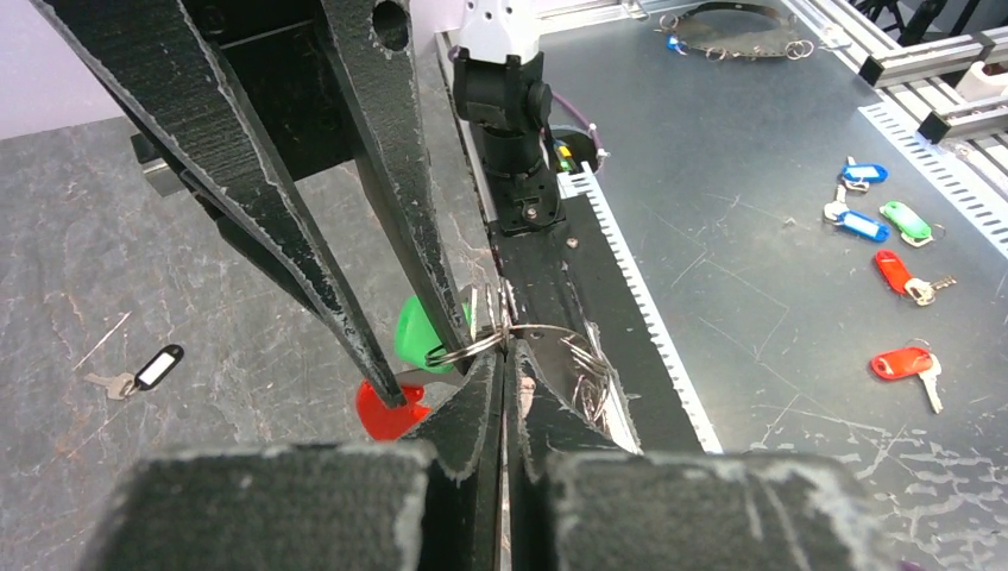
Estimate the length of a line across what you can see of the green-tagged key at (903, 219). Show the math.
True size ≈ 5.4 cm
Edge pixels: (886, 203), (927, 243)
Size in pixels = sqrt((927 - 886)^2 + (243 - 203)^2) = 57 px
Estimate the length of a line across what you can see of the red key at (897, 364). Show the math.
True size ≈ 4.9 cm
Edge pixels: (873, 371), (931, 355)
Size in pixels = sqrt((931 - 873)^2 + (371 - 355)^2) = 60 px
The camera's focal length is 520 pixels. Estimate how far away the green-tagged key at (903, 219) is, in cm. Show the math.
Distance from the camera = focal length * true size / size in pixels = 520 * 5.4 / 57 = 49.3 cm
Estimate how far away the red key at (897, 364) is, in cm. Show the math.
Distance from the camera = focal length * true size / size in pixels = 520 * 4.9 / 60 = 42.5 cm
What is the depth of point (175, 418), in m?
0.444
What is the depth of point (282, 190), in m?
0.105
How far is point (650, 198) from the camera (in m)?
0.549
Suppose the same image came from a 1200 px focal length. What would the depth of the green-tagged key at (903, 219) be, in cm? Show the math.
Distance from the camera = focal length * true size / size in pixels = 1200 * 5.4 / 57 = 113.7 cm
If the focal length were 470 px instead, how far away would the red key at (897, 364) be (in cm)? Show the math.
Distance from the camera = focal length * true size / size in pixels = 470 * 4.9 / 60 = 38.4 cm
